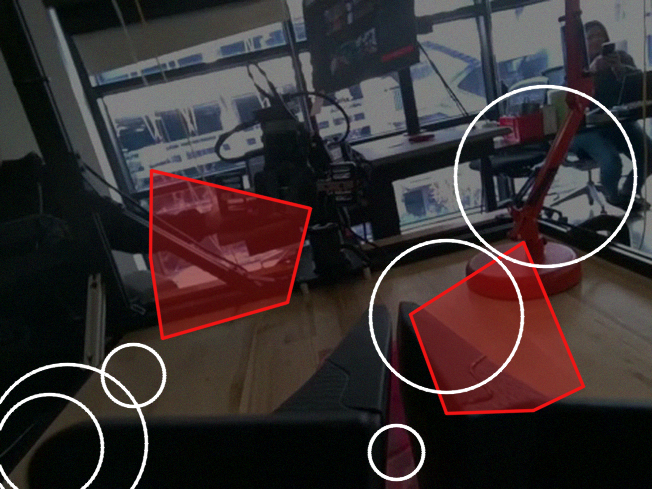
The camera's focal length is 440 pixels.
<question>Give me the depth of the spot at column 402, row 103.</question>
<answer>The depth is 1.57 m.</answer>
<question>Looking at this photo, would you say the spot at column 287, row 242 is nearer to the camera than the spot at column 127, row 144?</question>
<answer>Yes.</answer>
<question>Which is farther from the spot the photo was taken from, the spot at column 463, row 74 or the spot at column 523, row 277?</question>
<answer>The spot at column 463, row 74, it's more distant.</answer>
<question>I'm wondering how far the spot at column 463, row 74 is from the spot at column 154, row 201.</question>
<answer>Straight line: 2.55 m.</answer>
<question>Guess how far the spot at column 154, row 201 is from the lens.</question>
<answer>Approximately 3.34 m.</answer>
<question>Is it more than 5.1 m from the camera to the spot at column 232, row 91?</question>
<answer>No.</answer>
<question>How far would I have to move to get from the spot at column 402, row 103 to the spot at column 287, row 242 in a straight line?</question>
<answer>Around 0.87 m, point to point.</answer>
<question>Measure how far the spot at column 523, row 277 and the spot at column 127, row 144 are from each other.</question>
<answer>I'd say 3.29 m.</answer>
